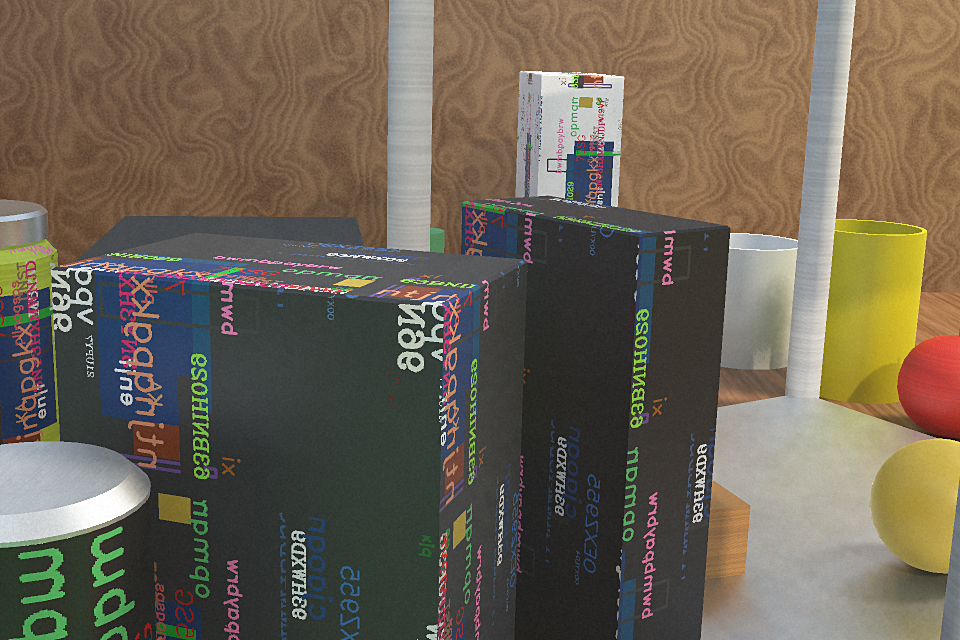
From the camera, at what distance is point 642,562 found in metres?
0.377

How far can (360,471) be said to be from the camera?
268mm

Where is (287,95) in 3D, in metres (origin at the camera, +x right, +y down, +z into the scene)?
(-0.187, -0.219, 1.154)

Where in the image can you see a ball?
[918, 502]

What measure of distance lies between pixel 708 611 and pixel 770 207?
77.5 cm

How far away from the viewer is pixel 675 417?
14.71 inches

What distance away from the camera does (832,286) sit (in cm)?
79.5

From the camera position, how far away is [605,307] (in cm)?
36.4

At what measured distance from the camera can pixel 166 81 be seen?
115.0cm

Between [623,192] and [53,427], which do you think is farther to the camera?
[623,192]

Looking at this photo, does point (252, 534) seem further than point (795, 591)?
No

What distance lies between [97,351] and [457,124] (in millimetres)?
901

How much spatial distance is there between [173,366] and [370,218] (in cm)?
91.0

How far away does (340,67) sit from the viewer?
3.768ft

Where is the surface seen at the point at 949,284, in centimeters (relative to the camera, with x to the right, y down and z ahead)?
(47.5, -3.6, 119.9)

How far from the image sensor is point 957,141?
116.8 cm

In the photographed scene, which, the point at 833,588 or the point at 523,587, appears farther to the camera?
the point at 833,588

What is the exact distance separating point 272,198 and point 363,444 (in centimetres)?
93.9
